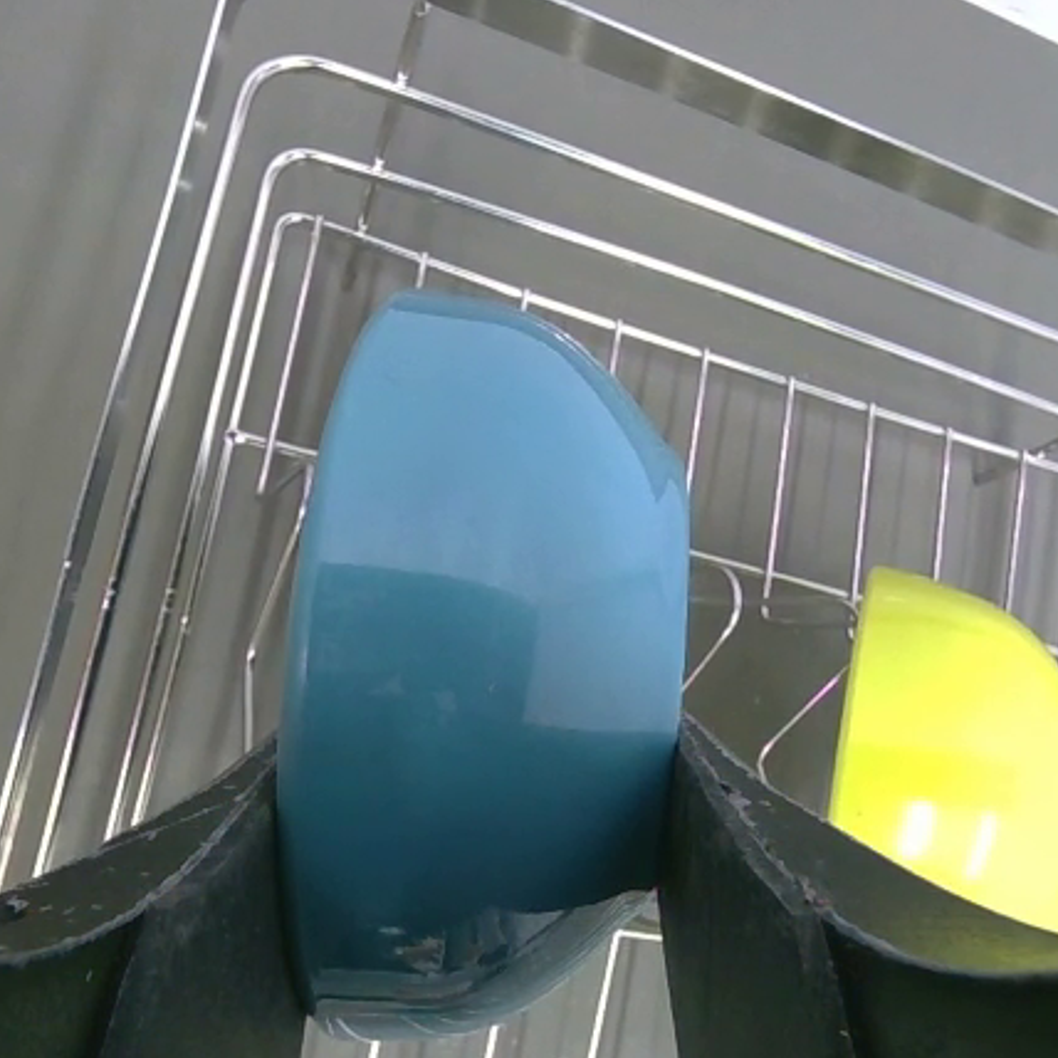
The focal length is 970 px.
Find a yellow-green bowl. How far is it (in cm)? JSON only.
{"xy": [980, 774], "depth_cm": 20.7}
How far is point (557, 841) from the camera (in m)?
0.114
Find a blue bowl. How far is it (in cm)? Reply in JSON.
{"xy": [485, 656], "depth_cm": 10.9}
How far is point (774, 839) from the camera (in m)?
0.093
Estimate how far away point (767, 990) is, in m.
0.080
